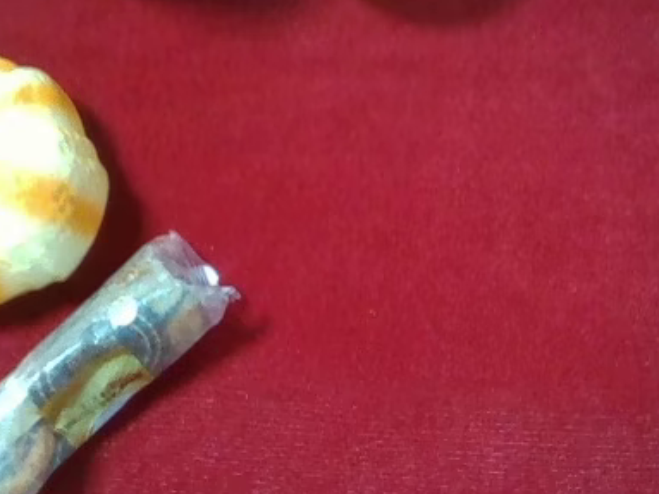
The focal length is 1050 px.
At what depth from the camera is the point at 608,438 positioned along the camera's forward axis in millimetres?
424

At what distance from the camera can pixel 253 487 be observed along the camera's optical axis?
42.3cm

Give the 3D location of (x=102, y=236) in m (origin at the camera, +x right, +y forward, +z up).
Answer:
(-0.097, 0.449, 0.004)

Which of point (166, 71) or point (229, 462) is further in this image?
point (166, 71)

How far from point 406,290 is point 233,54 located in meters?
0.131

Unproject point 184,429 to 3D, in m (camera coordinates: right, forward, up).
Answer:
(-0.059, 0.429, -0.075)

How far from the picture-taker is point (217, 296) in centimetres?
41.6

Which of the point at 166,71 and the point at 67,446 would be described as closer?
the point at 67,446

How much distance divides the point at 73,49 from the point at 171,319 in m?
0.142

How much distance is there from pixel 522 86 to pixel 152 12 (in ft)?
0.553

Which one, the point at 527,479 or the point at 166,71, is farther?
the point at 166,71

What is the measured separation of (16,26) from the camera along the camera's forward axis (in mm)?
473

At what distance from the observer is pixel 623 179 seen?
450mm

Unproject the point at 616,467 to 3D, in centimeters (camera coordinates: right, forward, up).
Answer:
(11.5, 42.2, -8.8)

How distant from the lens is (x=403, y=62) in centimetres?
46.5

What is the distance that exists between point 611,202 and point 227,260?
16.5 cm

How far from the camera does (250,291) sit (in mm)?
442

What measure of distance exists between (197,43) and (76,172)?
9.1 cm

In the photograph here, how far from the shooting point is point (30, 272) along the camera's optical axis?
41.6 centimetres

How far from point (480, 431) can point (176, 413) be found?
0.408ft

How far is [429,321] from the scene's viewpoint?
1.435ft
